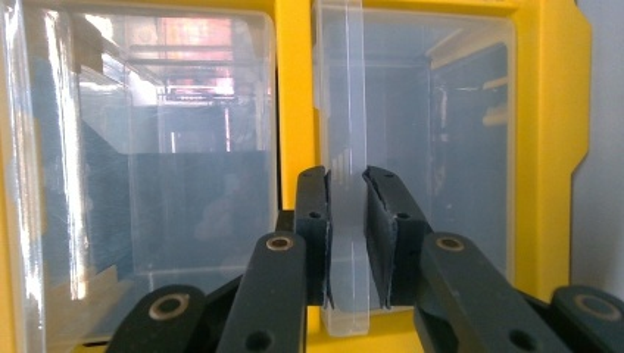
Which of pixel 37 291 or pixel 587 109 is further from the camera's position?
pixel 587 109

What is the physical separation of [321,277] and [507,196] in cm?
8.3

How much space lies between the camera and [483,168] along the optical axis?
116mm

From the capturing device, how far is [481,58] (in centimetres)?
11.1

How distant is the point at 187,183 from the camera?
0.554ft

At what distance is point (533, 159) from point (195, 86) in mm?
157

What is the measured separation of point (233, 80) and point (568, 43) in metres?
0.145

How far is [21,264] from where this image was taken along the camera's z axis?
9.5 cm

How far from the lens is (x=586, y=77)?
4.68 inches

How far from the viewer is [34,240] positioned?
9.7 cm

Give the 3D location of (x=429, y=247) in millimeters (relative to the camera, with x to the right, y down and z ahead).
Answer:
(25, 15, 68)

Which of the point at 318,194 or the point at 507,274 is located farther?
the point at 507,274

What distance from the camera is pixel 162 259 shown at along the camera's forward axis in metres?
0.168

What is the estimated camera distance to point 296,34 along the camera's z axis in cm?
10.5

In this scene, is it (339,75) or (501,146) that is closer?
(339,75)

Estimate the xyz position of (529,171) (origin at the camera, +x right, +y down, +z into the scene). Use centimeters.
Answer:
(8.4, -0.2, 12.1)

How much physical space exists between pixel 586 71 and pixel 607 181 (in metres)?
0.042
